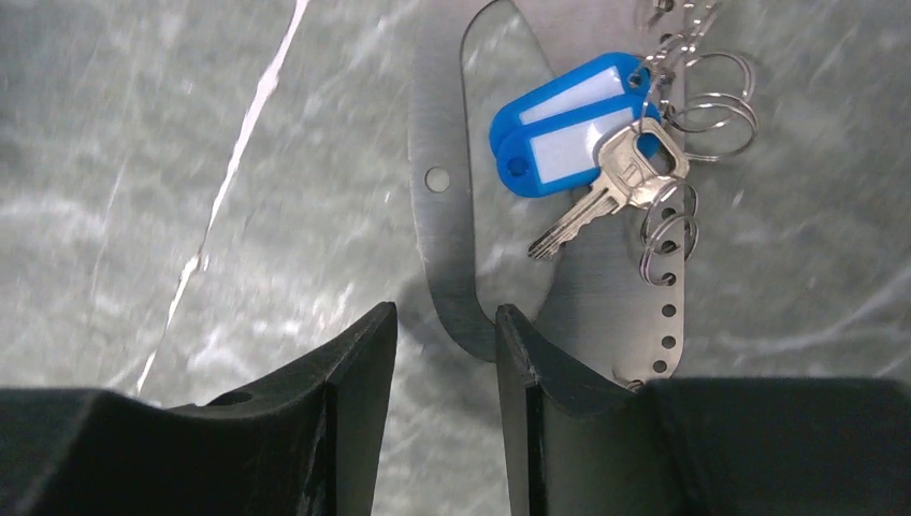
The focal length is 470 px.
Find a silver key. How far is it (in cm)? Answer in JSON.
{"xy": [631, 183], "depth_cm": 13.5}
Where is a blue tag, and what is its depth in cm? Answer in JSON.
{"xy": [548, 151], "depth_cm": 13.6}
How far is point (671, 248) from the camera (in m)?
0.14
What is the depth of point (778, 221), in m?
0.14
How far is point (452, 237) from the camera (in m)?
0.15
